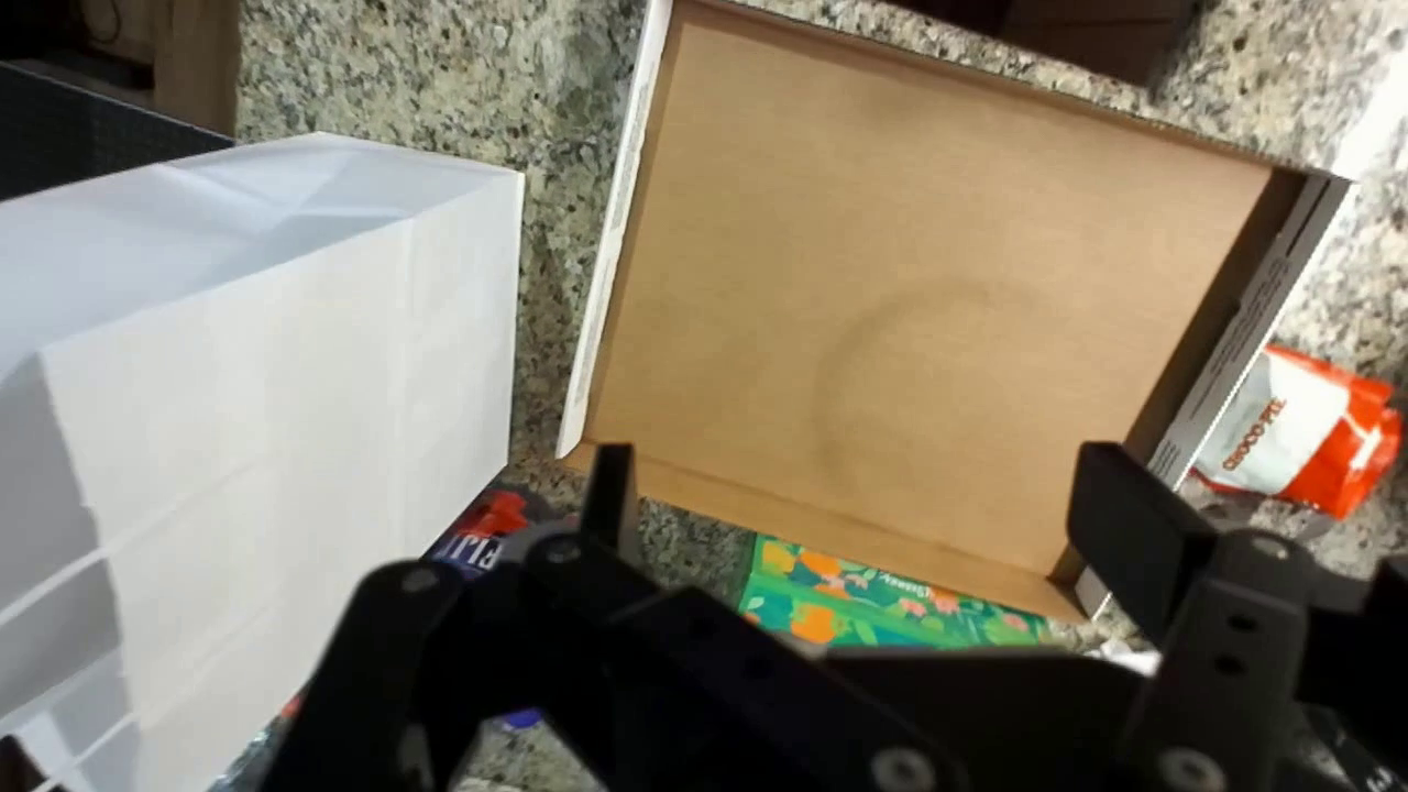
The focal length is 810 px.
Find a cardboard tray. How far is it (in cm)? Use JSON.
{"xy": [903, 275], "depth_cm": 52.5}
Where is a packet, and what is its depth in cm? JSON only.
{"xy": [1296, 432], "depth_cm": 48.8}
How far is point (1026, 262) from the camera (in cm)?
51.0
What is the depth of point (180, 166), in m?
0.418
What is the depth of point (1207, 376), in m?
0.508
